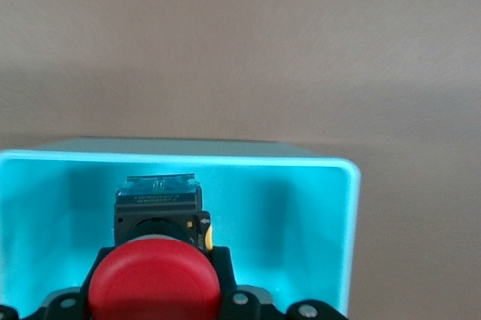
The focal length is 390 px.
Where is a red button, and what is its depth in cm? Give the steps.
Position in the image: (153, 293)
Edge pixels: (89, 297), (220, 297)
Size in pixels = 220 − 89 = 131 px
Physical size ≈ 3.7 cm
Depth = focal length × physical size / size in pixels = 390 × 3.7 / 131 = 11.0 cm
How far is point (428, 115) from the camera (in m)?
0.216
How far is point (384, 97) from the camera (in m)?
0.215
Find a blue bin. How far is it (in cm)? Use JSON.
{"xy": [279, 200], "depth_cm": 22.0}
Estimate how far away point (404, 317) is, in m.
0.234
